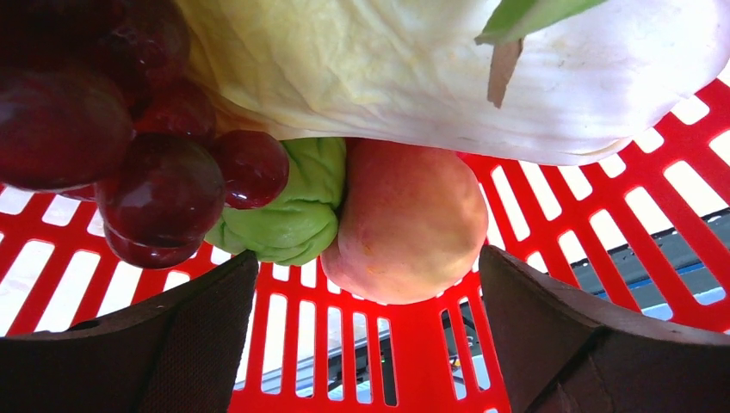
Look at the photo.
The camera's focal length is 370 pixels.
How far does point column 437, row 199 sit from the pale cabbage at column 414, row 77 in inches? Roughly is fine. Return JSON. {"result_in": 3}
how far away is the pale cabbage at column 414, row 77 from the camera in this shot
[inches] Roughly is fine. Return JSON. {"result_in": 3}
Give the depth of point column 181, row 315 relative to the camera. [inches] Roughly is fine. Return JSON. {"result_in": 3}
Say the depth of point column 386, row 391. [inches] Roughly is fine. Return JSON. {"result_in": 15}
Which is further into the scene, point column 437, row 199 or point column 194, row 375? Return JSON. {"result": "point column 437, row 199"}
